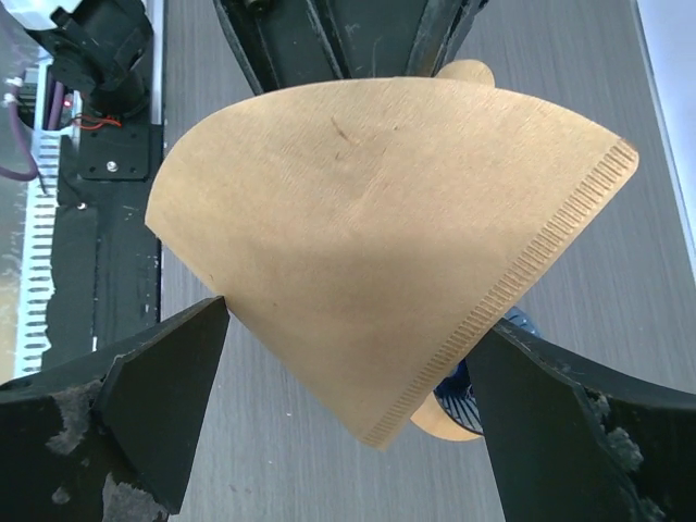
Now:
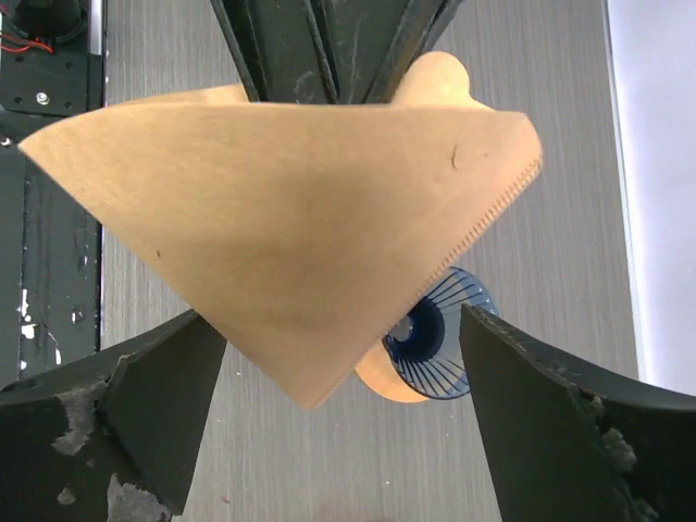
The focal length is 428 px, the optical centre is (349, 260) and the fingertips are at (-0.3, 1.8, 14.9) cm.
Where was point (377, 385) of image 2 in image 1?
[426, 423]
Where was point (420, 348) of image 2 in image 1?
[467, 383]
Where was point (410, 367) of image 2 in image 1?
[456, 402]
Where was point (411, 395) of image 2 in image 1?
[461, 433]
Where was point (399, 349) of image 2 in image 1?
[446, 385]
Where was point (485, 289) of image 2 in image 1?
[530, 319]
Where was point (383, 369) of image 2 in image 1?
[429, 406]
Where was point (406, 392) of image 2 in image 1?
[454, 429]
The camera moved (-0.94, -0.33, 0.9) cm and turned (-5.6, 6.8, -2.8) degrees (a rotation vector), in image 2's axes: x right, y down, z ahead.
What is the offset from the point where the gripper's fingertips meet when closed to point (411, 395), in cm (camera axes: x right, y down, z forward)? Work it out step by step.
In image 1: (461, 433)
Lens distortion: small
Corrected for the turn = (461, 433) rotated by (5.6, -6.8, 2.8) degrees = (398, 387)
Shift in x = 398 - 411 = -13 px
Pixels from centre = 398 - 349 = 49 px
Depth = (focal length * move right - pixels from centre * move ahead) / shift = (428 * (-0.94) - 49 * 0.9) / (-13) = (-402.32 - 44.1) / (-13) = -446.42 / (-13) = 34.3 cm
Right of the camera = (x - centre x) * depth / focal length = (411 - 349) * 34.3 / 428 = 5.0 cm
Down from the camera = (y - centre y) * depth / focal length = (395 - 260) * 34.3 / 428 = 10.8 cm
From the fingertips = (right, down, depth) - fingertips = (5.0, 10.8, 34.3) - (-0.3, 1.8, 14.9) = (5.3, 9.0, 19.4) cm
Between the fingers? no
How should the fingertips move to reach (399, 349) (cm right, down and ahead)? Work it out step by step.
In image 1: (446, 385)
Lens distortion: small
Corrected for the turn = (446, 385) rotated by (5.6, -6.8, 2.8) degrees = (387, 342)
Shift in x = 387 - 399 = -12 px
Pixels from centre = 387 - 349 = 38 px
Depth = (focal length * move right - pixels from centre * move ahead) / shift = (428 * (-0.94) - 38 * 0.9) / (-12) = (-402.32 - 34.2) / (-12) = -436.52 / (-12) = 36.4 cm
Right of the camera = (x - centre x) * depth / focal length = (399 - 349) * 36.4 / 428 = 4.3 cm
Down from the camera = (y - centre y) * depth / focal length = (349 - 260) * 36.4 / 428 = 7.6 cm
From the fingertips = (right, down, depth) - fingertips = (4.3, 7.6, 36.4) - (-0.3, 1.8, 14.9) = (4.6, 5.8, 21.5) cm
Between the fingers? no
